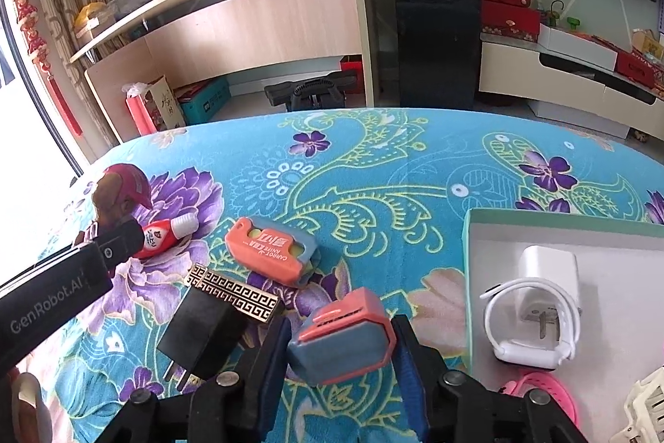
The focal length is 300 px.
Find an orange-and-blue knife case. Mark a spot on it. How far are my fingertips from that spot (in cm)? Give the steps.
Where the fingertips would meet: at (339, 328), depth ≈ 12.9 cm
Orange-and-blue knife case: at (343, 340), depth ≈ 9.9 cm
Forward = object depth − fingertip depth = 9.9 − 12.9 = -3.0 cm
Right of the fingertips ≈ 0.1 cm
Down from the fingertips ≈ -0.4 cm
Total distance = √(forward² + right² + down²) = √((-3.0)² + 0.1² + (-0.4)²) = 3.0 cm
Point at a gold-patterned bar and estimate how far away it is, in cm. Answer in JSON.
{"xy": [235, 294], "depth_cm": 18.9}
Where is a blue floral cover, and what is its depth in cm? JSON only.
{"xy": [387, 166], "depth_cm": 25.7}
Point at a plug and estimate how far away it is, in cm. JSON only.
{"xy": [203, 335], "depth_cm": 15.8}
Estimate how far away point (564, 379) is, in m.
0.126
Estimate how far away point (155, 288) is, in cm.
21.4
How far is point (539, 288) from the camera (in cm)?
12.5
